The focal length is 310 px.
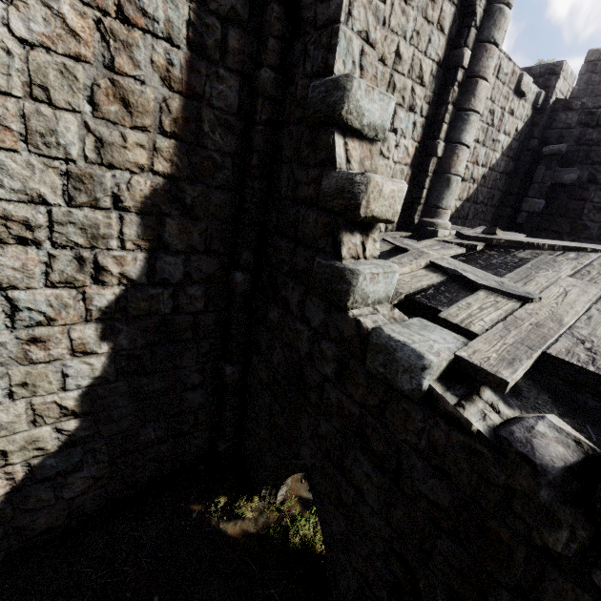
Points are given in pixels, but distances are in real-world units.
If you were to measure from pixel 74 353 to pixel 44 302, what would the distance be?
0.76 metres

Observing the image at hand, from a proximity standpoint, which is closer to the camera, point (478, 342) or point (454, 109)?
point (478, 342)

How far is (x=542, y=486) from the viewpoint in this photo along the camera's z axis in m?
2.02

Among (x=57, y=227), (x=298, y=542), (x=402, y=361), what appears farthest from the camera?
(x=298, y=542)

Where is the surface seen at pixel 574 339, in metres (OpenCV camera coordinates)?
(2.73, 0.38, 3.03)

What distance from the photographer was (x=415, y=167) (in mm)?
6728

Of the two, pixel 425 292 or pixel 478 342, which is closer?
pixel 478 342

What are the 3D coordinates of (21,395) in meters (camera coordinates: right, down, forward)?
(-3.38, 1.15, 3.72)

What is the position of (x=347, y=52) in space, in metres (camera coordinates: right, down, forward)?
(0.53, -2.76, 3.38)

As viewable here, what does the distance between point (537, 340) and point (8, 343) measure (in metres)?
5.65

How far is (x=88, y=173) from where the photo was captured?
335 cm

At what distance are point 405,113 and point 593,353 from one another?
527 centimetres

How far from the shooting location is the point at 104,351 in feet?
13.5

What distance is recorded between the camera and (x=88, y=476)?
4.62 meters

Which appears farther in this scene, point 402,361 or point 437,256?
point 437,256

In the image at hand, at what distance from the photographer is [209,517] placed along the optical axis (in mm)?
5133

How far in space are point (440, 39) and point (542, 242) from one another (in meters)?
4.40

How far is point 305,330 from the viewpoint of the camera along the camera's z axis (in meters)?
3.93

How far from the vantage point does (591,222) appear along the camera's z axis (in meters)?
8.45

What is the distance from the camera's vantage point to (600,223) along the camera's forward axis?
8.32m

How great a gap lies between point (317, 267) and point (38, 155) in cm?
307

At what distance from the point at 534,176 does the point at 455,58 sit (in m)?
4.92

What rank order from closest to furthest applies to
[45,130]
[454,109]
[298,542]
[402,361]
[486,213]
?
[402,361] < [45,130] < [298,542] < [454,109] < [486,213]
